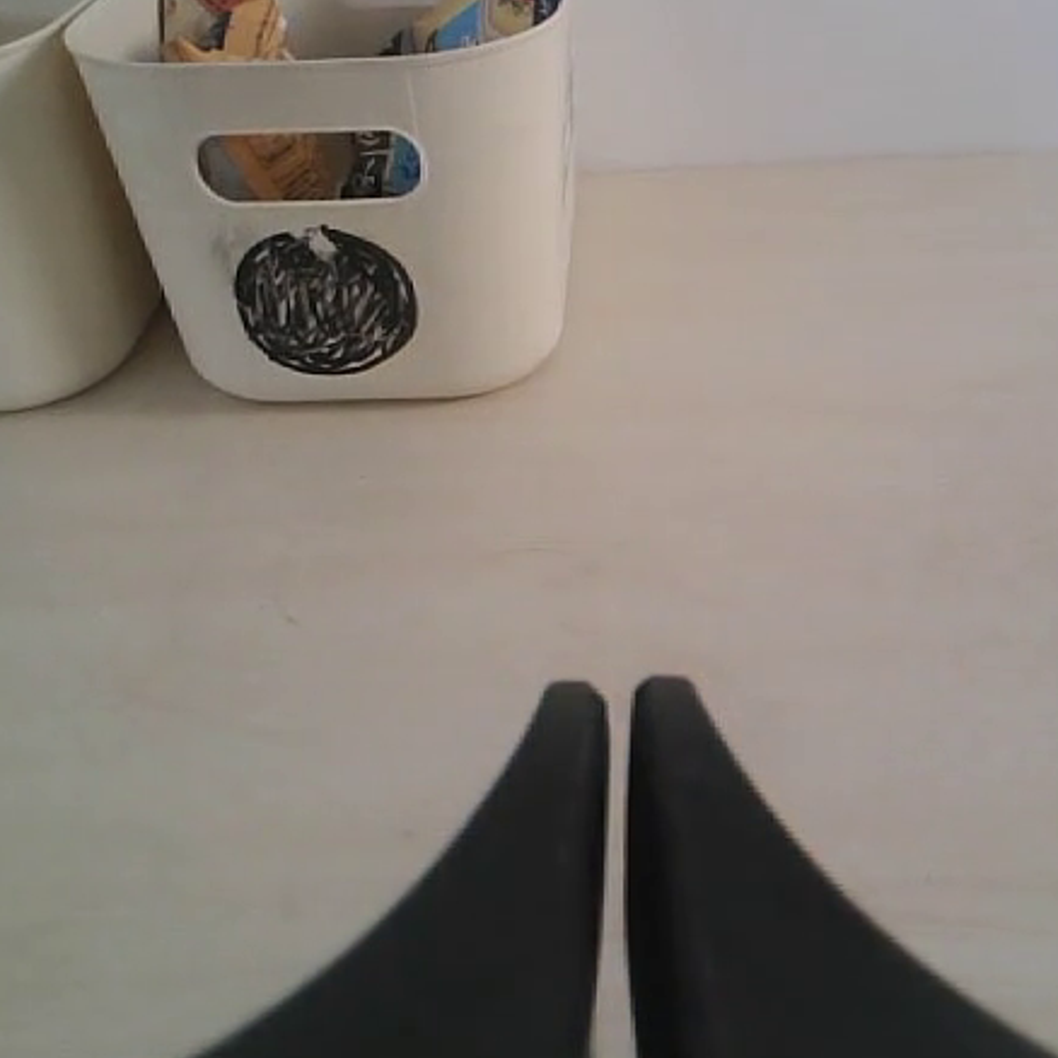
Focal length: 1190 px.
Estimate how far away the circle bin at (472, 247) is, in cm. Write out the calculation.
Real size ~ 16.4 cm
Edge pixels: (117, 158), (571, 158)
Size in the image = 571 - 117 = 454 px
Depth = focal length * real size / size in the image = 1190 * 16.4 / 454 = 43.0 cm
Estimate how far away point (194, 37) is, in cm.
48.6
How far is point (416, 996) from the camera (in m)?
0.066
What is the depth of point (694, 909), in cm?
7.7
